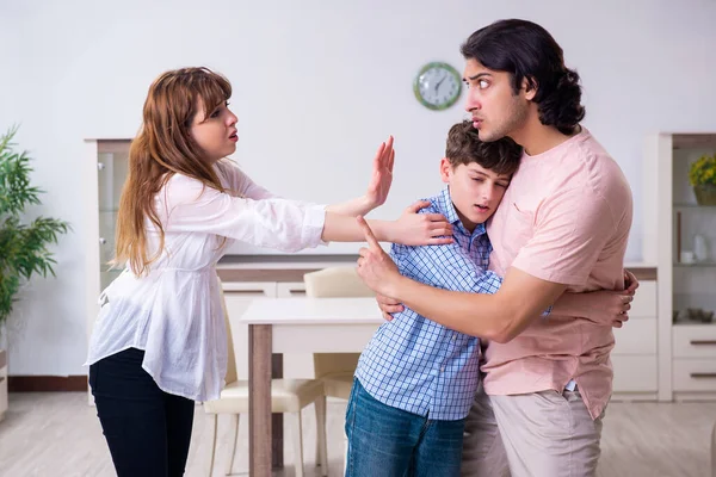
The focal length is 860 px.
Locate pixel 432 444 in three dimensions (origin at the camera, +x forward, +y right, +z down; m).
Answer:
(1.82, 0.16, 0.44)

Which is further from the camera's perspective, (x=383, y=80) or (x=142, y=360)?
(x=383, y=80)

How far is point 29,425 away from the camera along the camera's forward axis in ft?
14.9

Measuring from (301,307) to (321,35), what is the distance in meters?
2.39

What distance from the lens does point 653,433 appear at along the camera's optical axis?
434cm

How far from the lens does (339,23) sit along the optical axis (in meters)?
5.34

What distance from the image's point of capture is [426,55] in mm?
5352

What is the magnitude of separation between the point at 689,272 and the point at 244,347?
8.68ft

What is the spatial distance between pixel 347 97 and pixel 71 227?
1.92 metres

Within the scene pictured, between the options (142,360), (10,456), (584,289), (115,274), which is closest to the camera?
(584,289)

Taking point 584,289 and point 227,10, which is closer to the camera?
point 584,289

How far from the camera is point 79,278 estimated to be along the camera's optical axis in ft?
17.7

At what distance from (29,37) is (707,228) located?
4.31m

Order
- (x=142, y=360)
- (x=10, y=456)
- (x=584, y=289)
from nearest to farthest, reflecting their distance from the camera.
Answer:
(x=584, y=289)
(x=142, y=360)
(x=10, y=456)

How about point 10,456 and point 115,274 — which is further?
point 115,274

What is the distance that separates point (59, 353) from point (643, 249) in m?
3.68

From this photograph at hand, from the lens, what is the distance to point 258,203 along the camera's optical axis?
2057 millimetres

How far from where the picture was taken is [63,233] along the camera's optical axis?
211 inches

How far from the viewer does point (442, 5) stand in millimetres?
5332

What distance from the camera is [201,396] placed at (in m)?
2.22

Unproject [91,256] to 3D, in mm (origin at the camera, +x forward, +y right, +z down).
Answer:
(5008, -1557, 108)

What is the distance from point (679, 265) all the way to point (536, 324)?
3.63 metres

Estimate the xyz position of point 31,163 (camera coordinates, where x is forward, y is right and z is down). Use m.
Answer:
(5.37, -2.04, -0.47)
